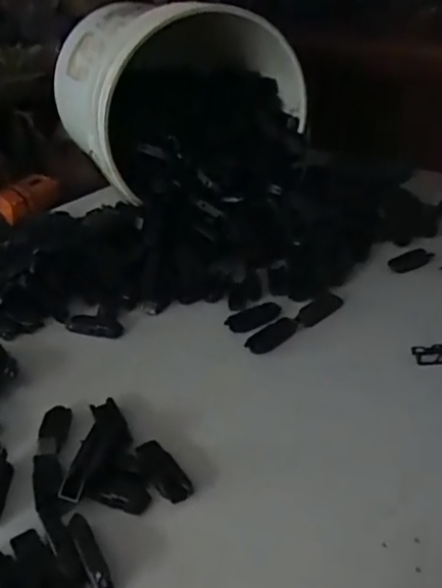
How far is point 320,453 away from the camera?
0.498m

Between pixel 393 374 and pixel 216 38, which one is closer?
pixel 393 374

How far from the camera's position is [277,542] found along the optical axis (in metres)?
0.418

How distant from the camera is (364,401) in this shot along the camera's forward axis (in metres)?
0.554

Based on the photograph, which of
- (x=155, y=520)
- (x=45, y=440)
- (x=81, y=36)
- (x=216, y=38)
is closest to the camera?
(x=155, y=520)

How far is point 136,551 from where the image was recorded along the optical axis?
42.2 cm

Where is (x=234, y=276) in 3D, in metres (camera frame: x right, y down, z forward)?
(0.017, -0.023, 0.777)

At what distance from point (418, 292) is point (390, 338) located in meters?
0.104

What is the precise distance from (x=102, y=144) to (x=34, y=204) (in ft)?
4.500

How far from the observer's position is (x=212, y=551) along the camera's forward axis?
415mm

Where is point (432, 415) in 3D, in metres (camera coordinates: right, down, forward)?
(0.191, 0.110, 0.533)

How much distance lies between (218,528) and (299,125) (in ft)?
2.135

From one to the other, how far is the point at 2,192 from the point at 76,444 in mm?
1716

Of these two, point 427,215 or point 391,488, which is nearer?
point 391,488

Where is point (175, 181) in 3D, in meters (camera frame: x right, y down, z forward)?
(-0.064, -0.156, 0.826)

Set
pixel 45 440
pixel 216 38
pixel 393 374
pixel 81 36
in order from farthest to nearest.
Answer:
1. pixel 81 36
2. pixel 216 38
3. pixel 393 374
4. pixel 45 440

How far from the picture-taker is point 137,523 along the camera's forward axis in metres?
0.443

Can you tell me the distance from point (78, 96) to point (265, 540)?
725 mm

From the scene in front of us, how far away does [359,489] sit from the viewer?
1.508ft

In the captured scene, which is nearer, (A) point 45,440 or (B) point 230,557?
(B) point 230,557

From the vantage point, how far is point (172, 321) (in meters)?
0.672

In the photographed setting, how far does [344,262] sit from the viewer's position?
0.799 metres

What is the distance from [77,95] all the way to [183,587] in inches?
29.51
